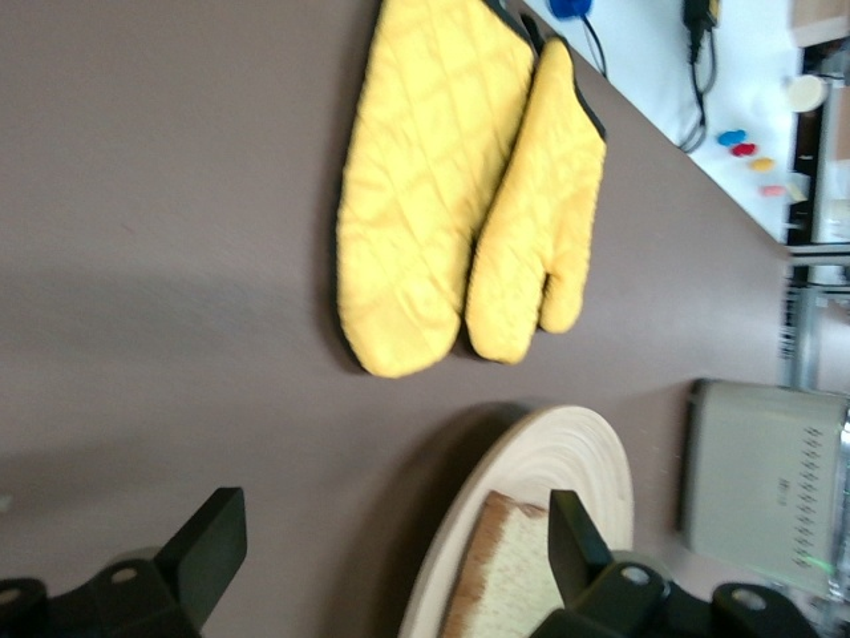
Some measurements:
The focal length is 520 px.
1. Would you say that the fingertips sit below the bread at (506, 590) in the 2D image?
No.
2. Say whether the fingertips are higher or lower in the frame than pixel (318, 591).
The fingertips are higher in the frame.
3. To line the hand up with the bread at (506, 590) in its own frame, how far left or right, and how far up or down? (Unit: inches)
The alignment correction needed for the bread at (506, 590) in the end effector's frame is 2.4 inches to the right and 4.9 inches down.
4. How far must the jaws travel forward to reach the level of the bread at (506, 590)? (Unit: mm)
Roughly 156 millimeters.
